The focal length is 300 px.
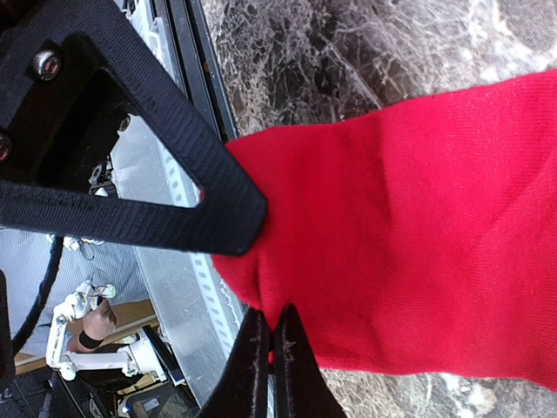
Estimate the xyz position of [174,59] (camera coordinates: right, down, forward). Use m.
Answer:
(-0.067, -0.105, 0.184)

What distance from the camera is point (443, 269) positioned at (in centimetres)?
7.2

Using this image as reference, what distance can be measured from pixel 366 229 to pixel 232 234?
0.128 feet

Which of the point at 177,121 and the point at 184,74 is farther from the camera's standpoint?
the point at 184,74

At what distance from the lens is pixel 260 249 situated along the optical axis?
0.078 metres

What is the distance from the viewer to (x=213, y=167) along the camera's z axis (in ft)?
0.218

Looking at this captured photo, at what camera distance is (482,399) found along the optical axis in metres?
0.067

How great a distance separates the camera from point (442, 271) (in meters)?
0.072

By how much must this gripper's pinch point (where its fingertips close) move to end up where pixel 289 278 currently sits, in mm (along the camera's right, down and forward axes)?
(4, -11, 1)

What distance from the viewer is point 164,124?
0.202ft

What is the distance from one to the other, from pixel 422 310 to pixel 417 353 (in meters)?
0.016

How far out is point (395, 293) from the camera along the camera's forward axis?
8.1 cm

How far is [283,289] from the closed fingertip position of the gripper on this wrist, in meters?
0.009

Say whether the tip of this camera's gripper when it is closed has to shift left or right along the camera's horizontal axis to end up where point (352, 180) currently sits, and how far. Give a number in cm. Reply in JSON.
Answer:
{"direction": "right", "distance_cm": 2.3}

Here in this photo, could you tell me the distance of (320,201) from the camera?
3.30 inches

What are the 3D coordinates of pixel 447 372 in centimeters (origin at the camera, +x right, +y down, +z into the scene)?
(5.6, 5.1, 7.3)

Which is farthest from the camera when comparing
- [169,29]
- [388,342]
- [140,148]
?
[140,148]

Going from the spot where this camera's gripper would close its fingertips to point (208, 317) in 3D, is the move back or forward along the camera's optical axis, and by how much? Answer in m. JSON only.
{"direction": "forward", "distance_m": 0.177}

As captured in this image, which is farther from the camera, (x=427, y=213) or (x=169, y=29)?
(x=169, y=29)

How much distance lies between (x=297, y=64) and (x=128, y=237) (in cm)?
8.2

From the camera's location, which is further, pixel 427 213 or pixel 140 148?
pixel 140 148

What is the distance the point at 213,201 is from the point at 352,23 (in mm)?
67

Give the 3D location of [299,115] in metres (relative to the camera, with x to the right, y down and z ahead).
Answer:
(0.011, -0.035, 0.107)

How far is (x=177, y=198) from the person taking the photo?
236 millimetres

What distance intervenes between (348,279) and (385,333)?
0.87 inches

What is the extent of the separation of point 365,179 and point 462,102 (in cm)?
3.5

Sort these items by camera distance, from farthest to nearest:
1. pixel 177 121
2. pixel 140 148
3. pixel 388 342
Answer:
pixel 140 148 → pixel 388 342 → pixel 177 121
